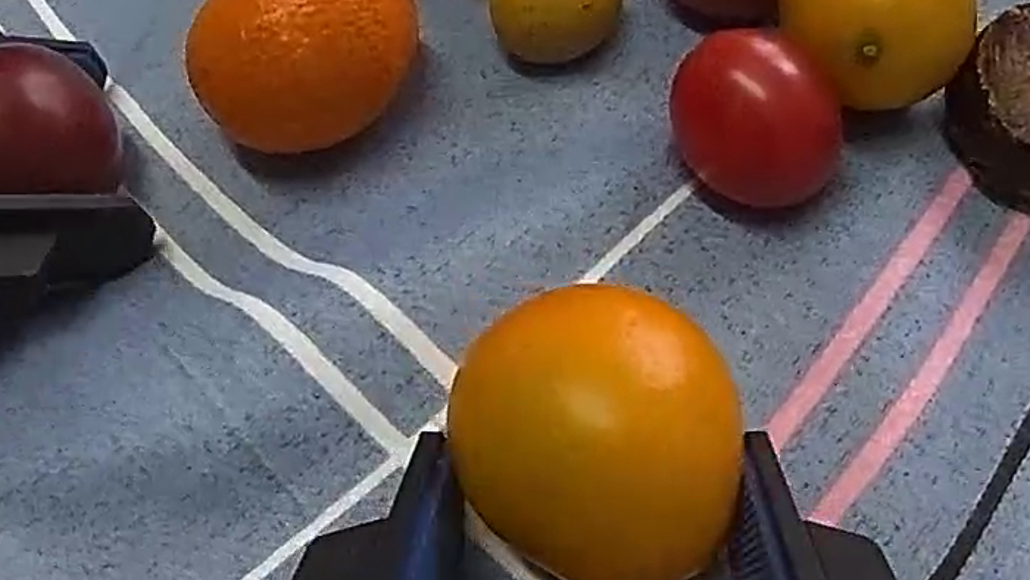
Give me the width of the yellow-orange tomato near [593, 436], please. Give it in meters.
It measures about 0.039 meters.
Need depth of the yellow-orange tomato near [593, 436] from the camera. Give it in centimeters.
Maybe 10.0 centimeters.
